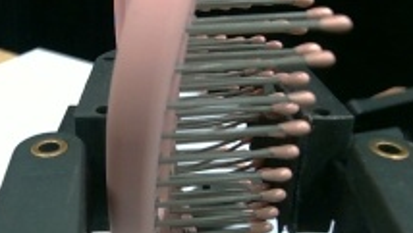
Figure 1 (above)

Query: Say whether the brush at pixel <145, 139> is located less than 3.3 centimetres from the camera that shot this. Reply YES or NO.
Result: NO
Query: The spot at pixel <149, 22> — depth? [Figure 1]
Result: approx. 6.3 centimetres
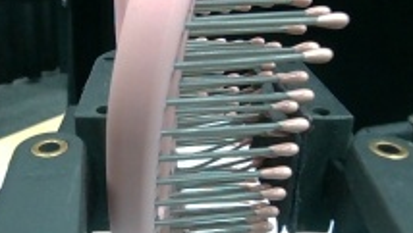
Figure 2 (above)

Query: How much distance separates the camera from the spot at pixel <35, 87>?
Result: approx. 237.2 centimetres
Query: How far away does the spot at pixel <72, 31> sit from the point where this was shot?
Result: approx. 147.0 centimetres
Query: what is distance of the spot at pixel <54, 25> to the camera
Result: approx. 247.2 centimetres
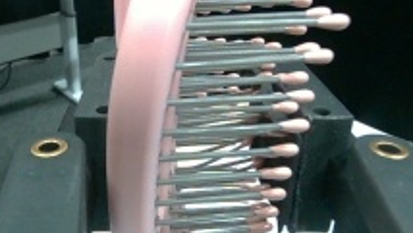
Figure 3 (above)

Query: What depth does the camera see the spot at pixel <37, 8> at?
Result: approx. 177.8 centimetres
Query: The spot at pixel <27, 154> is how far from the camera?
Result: approx. 7.2 centimetres
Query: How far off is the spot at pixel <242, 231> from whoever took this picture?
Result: approx. 9.2 centimetres
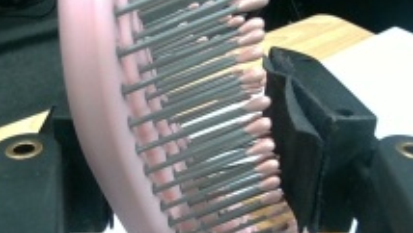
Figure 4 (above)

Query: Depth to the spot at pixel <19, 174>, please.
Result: approx. 6.6 centimetres
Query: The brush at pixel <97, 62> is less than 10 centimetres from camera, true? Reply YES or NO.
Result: YES
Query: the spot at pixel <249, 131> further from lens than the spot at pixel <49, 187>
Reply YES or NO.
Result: YES
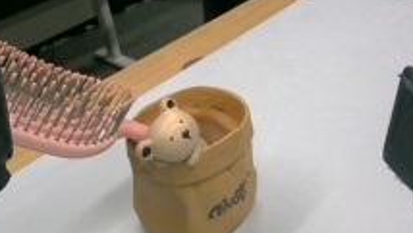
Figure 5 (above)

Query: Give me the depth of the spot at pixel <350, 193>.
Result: approx. 29.7 centimetres
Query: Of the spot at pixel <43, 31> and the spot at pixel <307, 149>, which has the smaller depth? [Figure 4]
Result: the spot at pixel <307, 149>
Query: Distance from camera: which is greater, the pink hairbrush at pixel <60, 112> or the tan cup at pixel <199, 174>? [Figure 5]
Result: the tan cup
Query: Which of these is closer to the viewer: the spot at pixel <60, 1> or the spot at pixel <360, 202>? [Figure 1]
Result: the spot at pixel <360, 202>
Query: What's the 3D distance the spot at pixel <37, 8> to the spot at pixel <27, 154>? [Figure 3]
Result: approx. 191.3 centimetres
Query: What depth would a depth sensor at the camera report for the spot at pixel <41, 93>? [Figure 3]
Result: approx. 187.9 centimetres
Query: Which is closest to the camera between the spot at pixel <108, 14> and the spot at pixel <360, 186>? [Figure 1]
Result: the spot at pixel <360, 186>
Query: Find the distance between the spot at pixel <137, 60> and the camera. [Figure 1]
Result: approx. 6.4 centimetres
